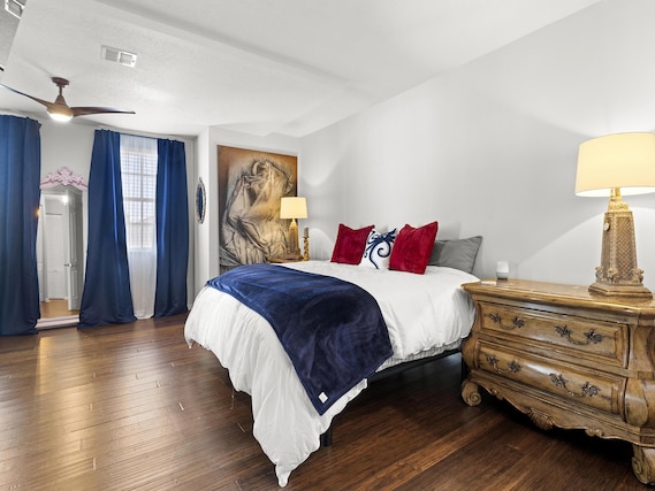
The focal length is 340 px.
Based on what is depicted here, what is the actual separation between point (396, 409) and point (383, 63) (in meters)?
2.73

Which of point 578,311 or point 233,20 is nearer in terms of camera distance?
point 578,311

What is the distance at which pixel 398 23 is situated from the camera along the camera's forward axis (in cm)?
238

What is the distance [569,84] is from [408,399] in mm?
2428

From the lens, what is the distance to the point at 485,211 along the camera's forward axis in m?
2.88

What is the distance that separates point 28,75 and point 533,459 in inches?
177

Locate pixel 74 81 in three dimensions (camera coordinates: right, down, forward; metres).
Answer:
(-2.23, -1.45, 2.98)

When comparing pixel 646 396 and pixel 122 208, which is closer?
pixel 646 396

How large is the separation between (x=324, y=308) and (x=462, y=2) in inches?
83.3

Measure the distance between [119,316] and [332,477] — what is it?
382 cm

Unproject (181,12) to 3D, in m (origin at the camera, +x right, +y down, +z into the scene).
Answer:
(-0.95, -1.51, 2.20)

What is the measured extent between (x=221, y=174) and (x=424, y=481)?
3988 mm

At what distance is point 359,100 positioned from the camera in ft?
12.3

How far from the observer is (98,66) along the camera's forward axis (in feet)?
8.95

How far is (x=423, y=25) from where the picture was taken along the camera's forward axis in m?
2.42

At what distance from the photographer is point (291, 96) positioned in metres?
3.44

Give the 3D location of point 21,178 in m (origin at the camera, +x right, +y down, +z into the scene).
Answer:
(-3.43, -0.75, 3.77)

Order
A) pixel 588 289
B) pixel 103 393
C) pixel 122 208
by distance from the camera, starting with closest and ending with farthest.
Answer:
pixel 588 289 < pixel 103 393 < pixel 122 208

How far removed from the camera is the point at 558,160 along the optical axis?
7.97ft

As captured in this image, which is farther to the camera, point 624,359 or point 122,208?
point 122,208

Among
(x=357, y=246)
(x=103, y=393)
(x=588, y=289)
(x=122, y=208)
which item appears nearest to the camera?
(x=588, y=289)

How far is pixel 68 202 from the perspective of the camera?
166 inches

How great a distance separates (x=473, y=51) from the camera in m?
2.80
